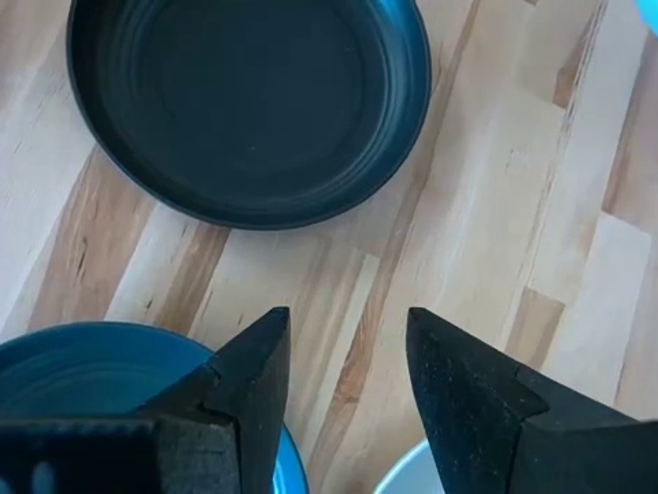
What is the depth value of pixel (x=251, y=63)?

around 26 cm

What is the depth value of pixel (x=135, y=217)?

around 24 cm

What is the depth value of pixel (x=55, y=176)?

around 24 cm

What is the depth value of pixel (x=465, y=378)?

around 8 cm

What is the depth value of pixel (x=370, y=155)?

around 26 cm

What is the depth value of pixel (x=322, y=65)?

around 27 cm

